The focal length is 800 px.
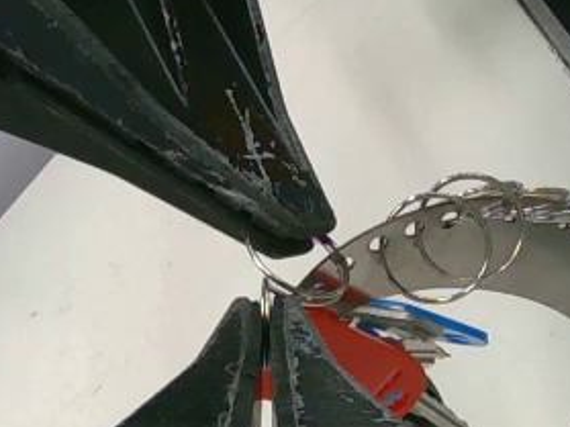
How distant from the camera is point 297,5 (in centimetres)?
60.2

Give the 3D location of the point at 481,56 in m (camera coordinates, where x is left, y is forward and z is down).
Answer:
(-0.111, 0.456, -0.089)

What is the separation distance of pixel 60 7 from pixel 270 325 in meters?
0.066

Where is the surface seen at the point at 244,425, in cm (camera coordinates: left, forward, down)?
(0.5, 8.8, 2.3)

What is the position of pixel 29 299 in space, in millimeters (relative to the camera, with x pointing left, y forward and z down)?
(242, 754, 81)

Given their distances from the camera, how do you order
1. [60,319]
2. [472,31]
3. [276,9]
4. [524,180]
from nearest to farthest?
[524,180]
[472,31]
[276,9]
[60,319]

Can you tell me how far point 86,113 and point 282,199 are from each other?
4.1 cm

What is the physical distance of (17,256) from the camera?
0.804 meters

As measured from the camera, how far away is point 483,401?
382 millimetres

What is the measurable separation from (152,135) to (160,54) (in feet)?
0.068

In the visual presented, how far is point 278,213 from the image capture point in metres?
0.157

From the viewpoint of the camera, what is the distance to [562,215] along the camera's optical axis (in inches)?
6.68

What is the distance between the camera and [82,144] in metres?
0.155

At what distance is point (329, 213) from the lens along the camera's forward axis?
0.164 meters

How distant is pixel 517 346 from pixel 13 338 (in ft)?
1.728

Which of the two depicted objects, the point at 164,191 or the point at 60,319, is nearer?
the point at 164,191

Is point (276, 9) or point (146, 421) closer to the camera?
point (146, 421)

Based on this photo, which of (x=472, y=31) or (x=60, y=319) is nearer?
(x=472, y=31)

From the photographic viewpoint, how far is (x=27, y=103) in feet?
0.496

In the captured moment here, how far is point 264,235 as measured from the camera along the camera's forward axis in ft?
0.528

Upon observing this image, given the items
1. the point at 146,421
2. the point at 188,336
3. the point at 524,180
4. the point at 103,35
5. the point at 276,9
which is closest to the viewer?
the point at 146,421

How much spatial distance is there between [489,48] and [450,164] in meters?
0.071

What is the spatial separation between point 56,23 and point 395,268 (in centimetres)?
8.3
